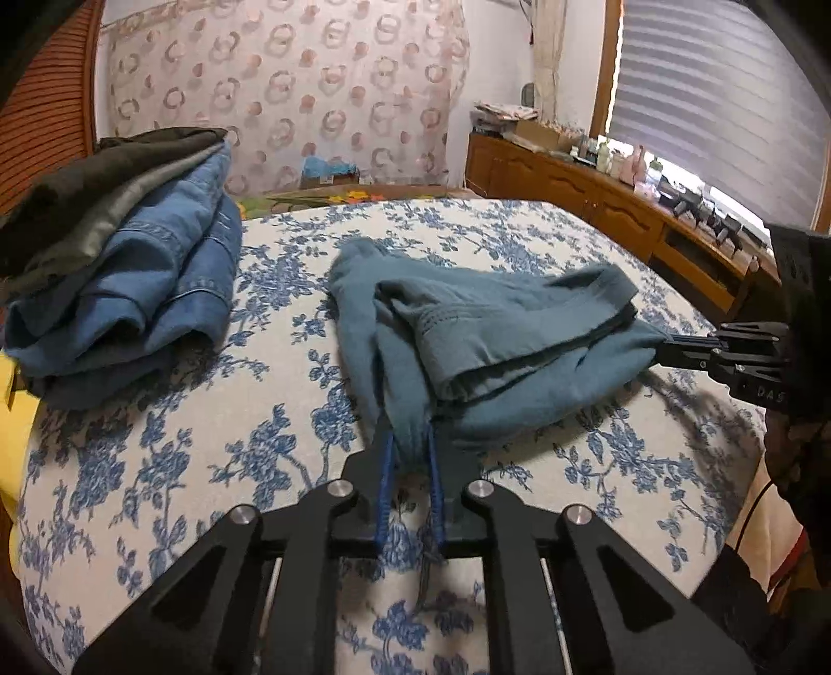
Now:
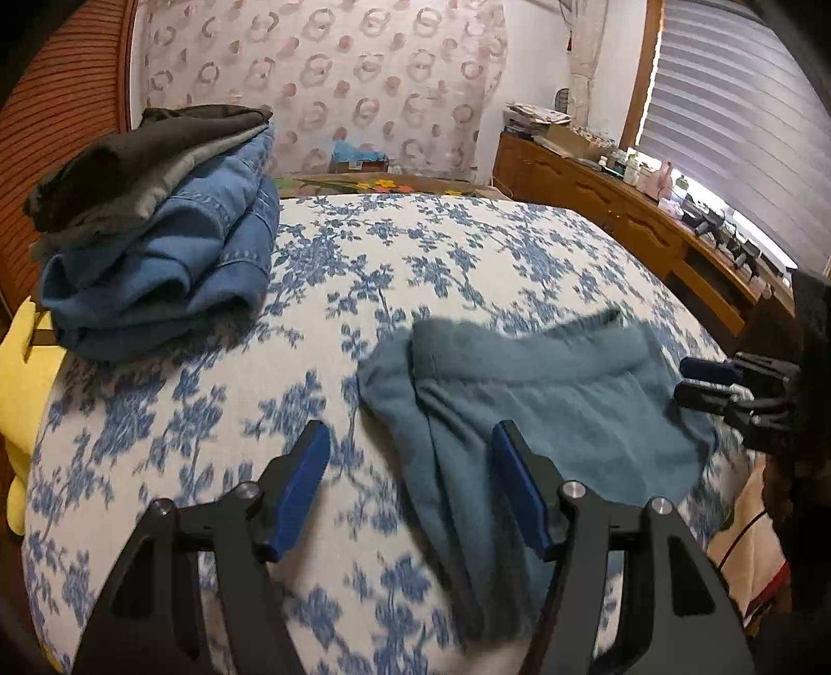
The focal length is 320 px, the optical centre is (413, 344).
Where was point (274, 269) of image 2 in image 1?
[237, 295]
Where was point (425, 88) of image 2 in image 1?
[390, 95]
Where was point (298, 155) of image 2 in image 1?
[269, 174]
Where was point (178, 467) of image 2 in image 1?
[151, 518]
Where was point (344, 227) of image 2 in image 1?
[309, 243]
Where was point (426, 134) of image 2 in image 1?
[394, 142]
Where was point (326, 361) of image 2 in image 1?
[294, 392]
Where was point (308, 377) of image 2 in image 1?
[276, 412]
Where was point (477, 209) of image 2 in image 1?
[449, 211]
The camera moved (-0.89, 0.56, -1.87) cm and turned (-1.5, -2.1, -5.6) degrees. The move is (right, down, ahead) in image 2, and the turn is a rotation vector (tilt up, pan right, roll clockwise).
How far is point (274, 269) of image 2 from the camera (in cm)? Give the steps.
In image 1: (237, 295)
Lens distortion: too large to triangulate
Depth by eye ≈ 24.0 cm
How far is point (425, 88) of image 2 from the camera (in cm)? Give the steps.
In image 1: (390, 95)
Lens distortion: too large to triangulate
Depth by eye ≈ 151.5 cm
